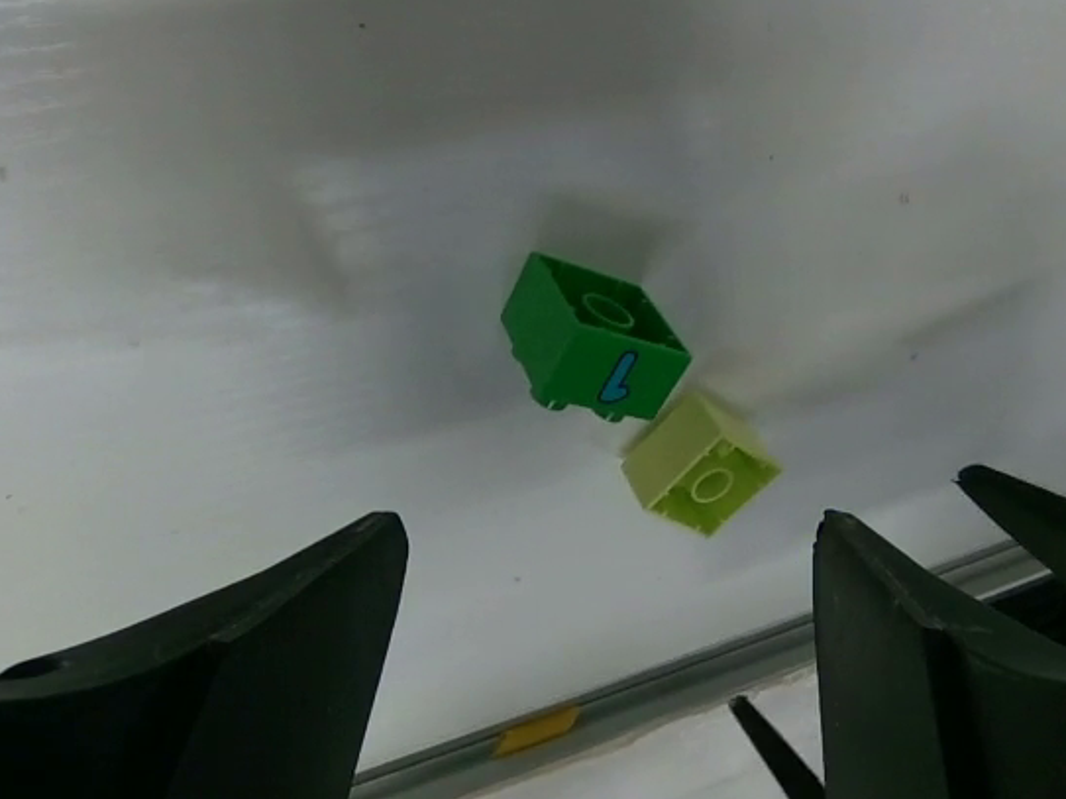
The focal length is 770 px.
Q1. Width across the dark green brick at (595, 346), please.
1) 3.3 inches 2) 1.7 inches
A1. 2

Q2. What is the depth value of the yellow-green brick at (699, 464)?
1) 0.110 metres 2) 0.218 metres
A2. 2

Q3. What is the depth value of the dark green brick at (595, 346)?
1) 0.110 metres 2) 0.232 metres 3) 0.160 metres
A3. 3

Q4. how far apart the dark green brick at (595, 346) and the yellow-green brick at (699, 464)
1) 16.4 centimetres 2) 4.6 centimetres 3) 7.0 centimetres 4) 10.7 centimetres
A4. 3

